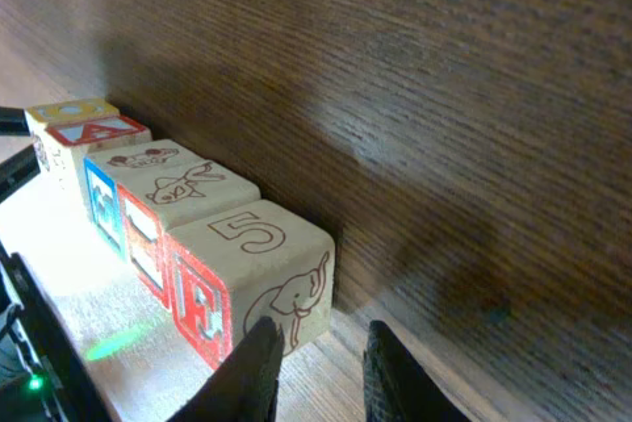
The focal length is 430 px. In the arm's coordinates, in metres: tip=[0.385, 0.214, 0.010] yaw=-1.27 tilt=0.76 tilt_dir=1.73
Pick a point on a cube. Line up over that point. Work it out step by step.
Cube: at (250, 257)
Spot straight below the gripper: (368, 305)
Gap right in the picture ~ -0.017 m
Gap up in the picture ~ 0.017 m
Picture right, in the arm's axes = (cos(yaw), sin(yaw)) = (cos(-1.27), sin(-1.27)) = (0.296, -0.955)
Picture up, in the arm's axes = (-sin(yaw), cos(yaw)) = (0.955, 0.296)
Move = gap right * picture right + gap up * picture up = -0.017 * (0.296, -0.955) + 0.017 * (0.955, 0.296) = (0.011, 0.021) m
New position = tip + move = (0.385, 0.214) + (0.011, 0.021) = (0.396, 0.235) m
Length of the move = sqrt(0.011**2 + 0.021**2) = 0.024 m
Lined up before moving (within 0.02 m)? 0.024 >= 0.02, so no
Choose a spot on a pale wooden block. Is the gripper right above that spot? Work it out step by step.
Pale wooden block: at (116, 163)
Spot straight below the gripper: (368, 305)
Gap right in the picture ~ -0.083 m
Gap up in the picture ~ 0.026 m
Picture right, in the arm's axes = (cos(yaw), sin(yaw)) = (cos(-1.27), sin(-1.27)) = (0.296, -0.955)
Picture up, in the arm's axes = (-sin(yaw), cos(yaw)) = (0.955, 0.296)
Move = gap right * picture right + gap up * picture up = -0.083 * (0.296, -0.955) + 0.026 * (0.955, 0.296) = (0.000, 0.087) m
New position = tip + move = (0.385, 0.214) + (0.000, 0.087) = (0.385, 0.301) m
Length of the move = sqrt(0.000**2 + 0.087**2) = 0.087 m
Lined up (within 0.02 m)? 0.087 >= 0.02, so no
